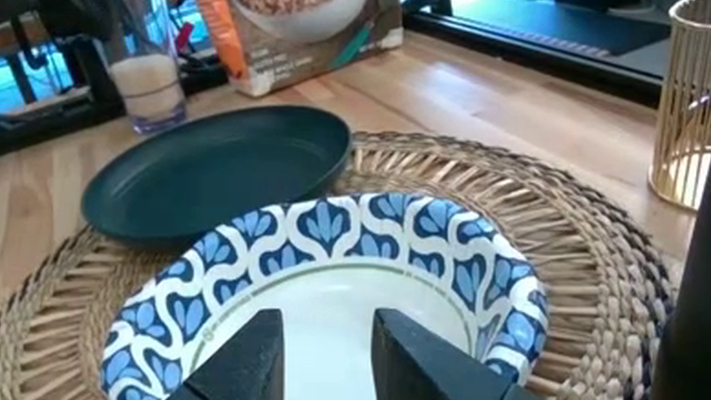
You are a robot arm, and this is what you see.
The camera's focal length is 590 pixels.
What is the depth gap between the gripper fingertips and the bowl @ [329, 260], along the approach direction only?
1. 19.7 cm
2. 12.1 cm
1.
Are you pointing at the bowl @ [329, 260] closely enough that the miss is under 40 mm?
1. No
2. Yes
1.
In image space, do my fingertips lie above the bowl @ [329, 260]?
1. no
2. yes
1.
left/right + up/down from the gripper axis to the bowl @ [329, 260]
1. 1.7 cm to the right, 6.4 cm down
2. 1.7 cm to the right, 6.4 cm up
1.
